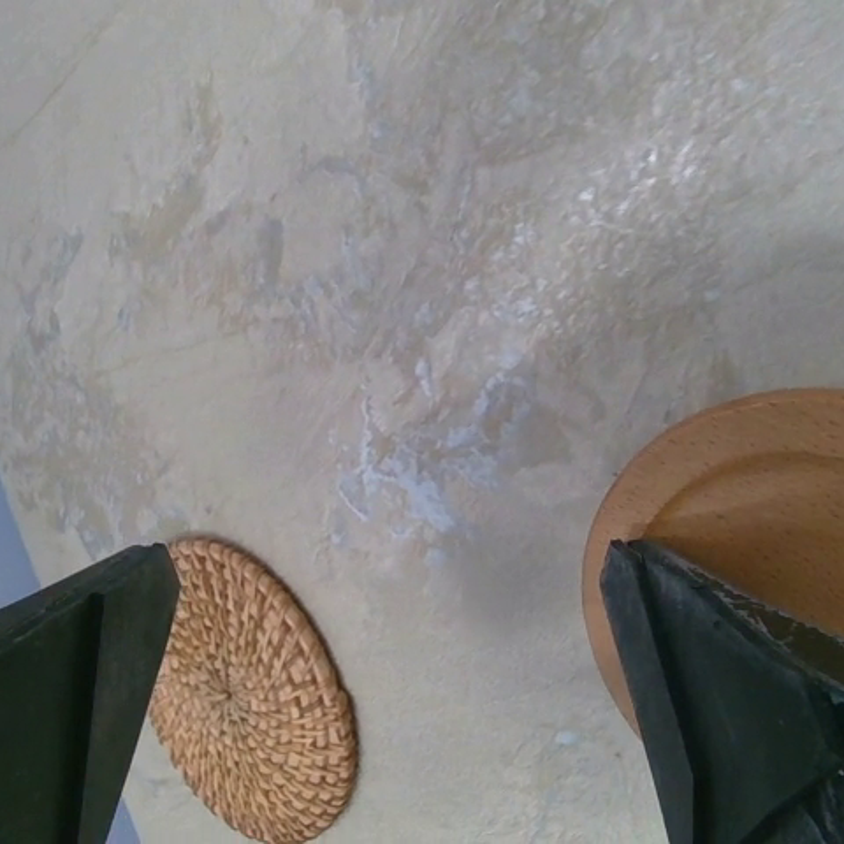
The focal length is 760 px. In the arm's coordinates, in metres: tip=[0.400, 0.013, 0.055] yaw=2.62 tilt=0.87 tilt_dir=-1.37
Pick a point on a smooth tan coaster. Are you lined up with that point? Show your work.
Smooth tan coaster: at (839, 496)
Spot straight below the gripper: (498, 509)
Offset right in the picture ≈ 0.070 m
Offset up in the picture ≈ 0.017 m
Picture right, in the arm's axes = (cos(yaw), sin(yaw)) = (cos(2.62), sin(2.62)) = (-0.867, 0.498)
Picture up, in the arm's axes = (-sin(yaw), cos(yaw)) = (-0.498, -0.867)
Move = offset right · picture right + offset up · picture up = 0.070 · (-0.867, 0.498) + 0.017 · (-0.498, -0.867) = (-0.069, 0.020) m
Goal = tip + move = (0.400, 0.013) + (-0.069, 0.020) = (0.331, 0.033) m
Distance to move = √((-0.069)² + 0.020²) = 0.072 m
Lined up (within 0.02 m)? 0.072 ≥ 0.02, so no
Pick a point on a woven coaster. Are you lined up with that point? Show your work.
Woven coaster: at (254, 716)
Spot straight below the gripper: (498, 509)
Offset right in the picture ≈ -0.087 m
Offset up in the picture ≈ -0.087 m
Picture right, in the arm's axes = (cos(yaw), sin(yaw)) = (cos(2.62), sin(2.62)) = (-0.867, 0.498)
Picture up, in the arm's axes = (-sin(yaw), cos(yaw)) = (-0.498, -0.867)
Move = offset right · picture right + offset up · picture up = -0.087 · (-0.867, 0.498) + (-0.087) · (-0.498, -0.867) = (0.119, 0.032) m
Goal = tip + move = (0.400, 0.013) + (0.119, 0.032) = (0.519, 0.045) m
Distance to move = √(0.119² + 0.032²) = 0.123 m
Lined up (within 0.02 m)? 0.123 ≥ 0.02, so no
